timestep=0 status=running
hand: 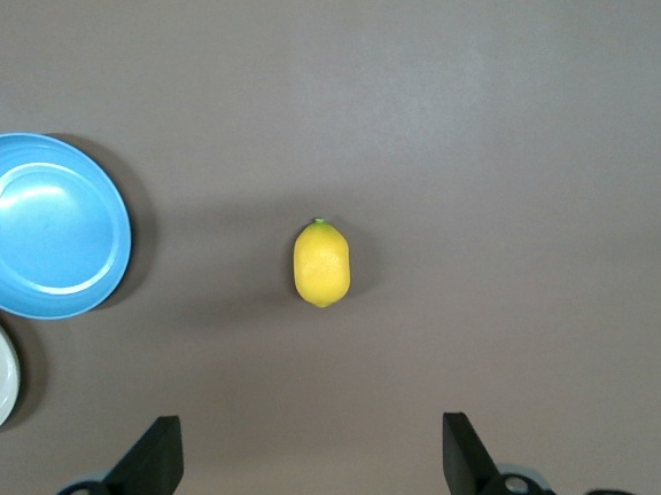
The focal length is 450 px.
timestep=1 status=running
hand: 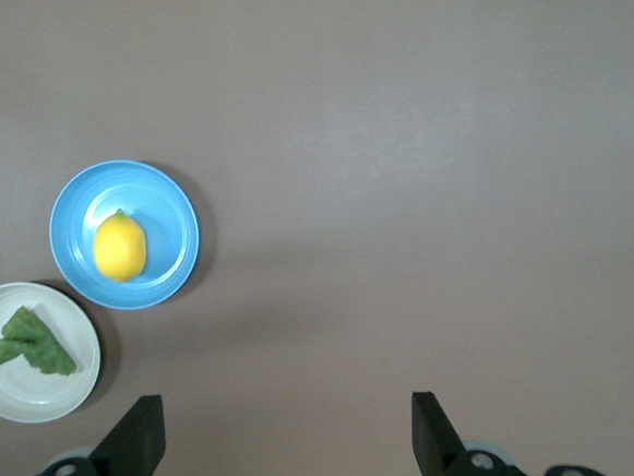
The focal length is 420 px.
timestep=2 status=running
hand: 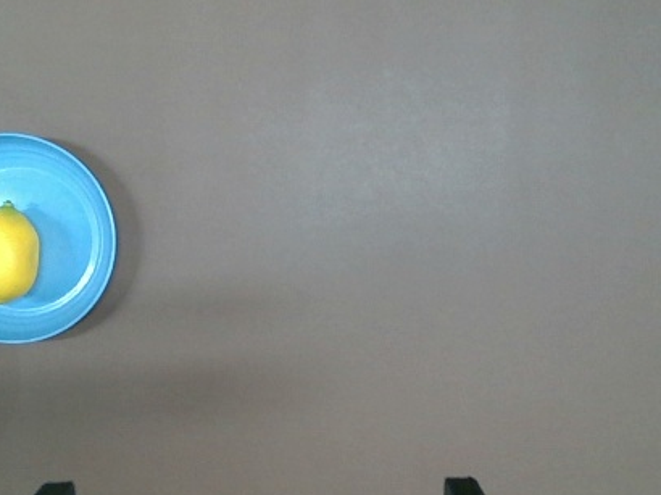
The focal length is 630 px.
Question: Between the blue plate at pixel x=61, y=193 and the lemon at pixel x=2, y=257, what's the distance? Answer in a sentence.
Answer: It's about 3.5 inches.

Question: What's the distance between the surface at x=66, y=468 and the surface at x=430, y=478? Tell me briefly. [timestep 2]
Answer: Roughly 14.6 inches.

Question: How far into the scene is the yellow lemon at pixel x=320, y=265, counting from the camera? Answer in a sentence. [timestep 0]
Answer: I'd say 17.3 inches.

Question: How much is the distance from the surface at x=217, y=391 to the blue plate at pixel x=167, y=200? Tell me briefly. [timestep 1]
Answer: Around 11.0 inches.

